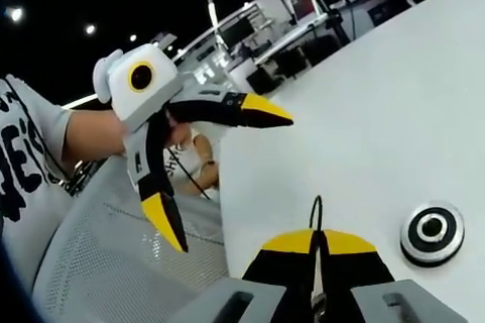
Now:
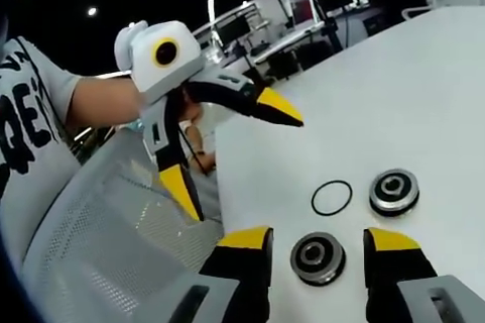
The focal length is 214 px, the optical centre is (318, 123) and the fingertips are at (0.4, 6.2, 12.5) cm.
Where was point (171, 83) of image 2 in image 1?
[152, 107]
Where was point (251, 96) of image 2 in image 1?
[235, 105]
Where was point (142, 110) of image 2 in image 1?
[125, 139]
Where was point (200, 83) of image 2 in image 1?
[182, 102]
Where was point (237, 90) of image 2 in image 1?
[220, 102]
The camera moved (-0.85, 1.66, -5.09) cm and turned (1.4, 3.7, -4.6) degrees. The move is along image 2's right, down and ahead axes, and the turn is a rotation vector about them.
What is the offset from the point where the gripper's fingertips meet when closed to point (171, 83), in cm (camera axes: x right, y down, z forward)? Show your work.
In image 1: (152, 107)
Lens distortion: too large to triangulate
Depth by eye ≈ 17.4 cm
Right of the camera ≈ -14.5 cm
Down from the camera ≈ -4.0 cm
Offset = (right, down, depth) - fingertips = (-14.5, -4.0, 17.4) - (0.4, 6.2, 12.5) = (-14.9, -10.2, 4.9) cm
Between the fingers? no
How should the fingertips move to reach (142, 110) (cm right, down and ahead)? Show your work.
In image 1: (125, 139)
Lens distortion: too large to triangulate
Depth by eye ≈ 16.2 cm
Right of the camera ≈ -17.7 cm
Down from the camera ≈ -1.3 cm
Offset = (right, down, depth) - fingertips = (-17.7, -1.3, 16.2) - (0.4, 6.2, 12.5) = (-18.1, -7.5, 3.7) cm
Between the fingers? no
